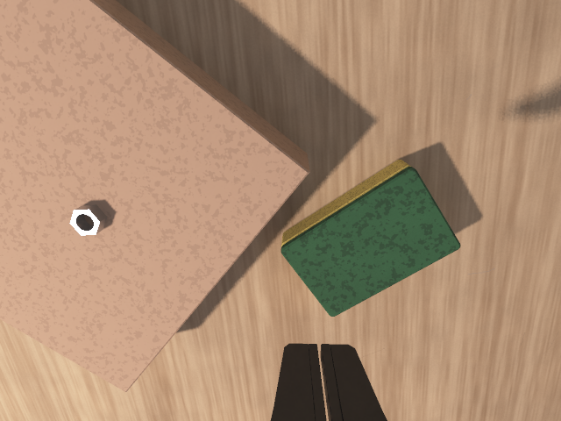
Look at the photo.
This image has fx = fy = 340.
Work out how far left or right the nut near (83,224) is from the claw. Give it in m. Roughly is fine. left: 0.11 metres
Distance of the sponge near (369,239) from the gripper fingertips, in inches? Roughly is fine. 4 inches
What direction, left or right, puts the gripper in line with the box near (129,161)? left
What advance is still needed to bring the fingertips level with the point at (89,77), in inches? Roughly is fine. 3 inches
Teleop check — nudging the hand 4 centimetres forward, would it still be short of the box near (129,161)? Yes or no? yes
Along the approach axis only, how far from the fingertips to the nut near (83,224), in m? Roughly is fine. 0.08 metres
